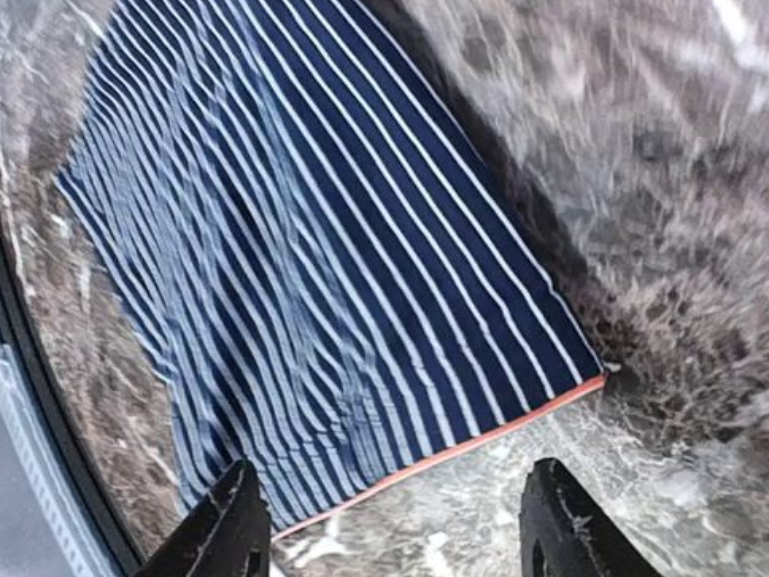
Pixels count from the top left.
Q1. what correction lines the end effector up with the orange hem? horizontal and vertical
Answer in a sentence.
A1. The offset is 4.8 centimetres to the right and 0.4 centimetres up.

Q2. teleop check: sideways distance from claw to the navy striped underwear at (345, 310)? Tell me briefly.
A2. Estimate: 1.4 centimetres to the left.

Q3. How far is the orange hem beyond where the jaws currently end, along the gripper axis? Tell me briefly.
A3. Close to 3.2 centimetres.

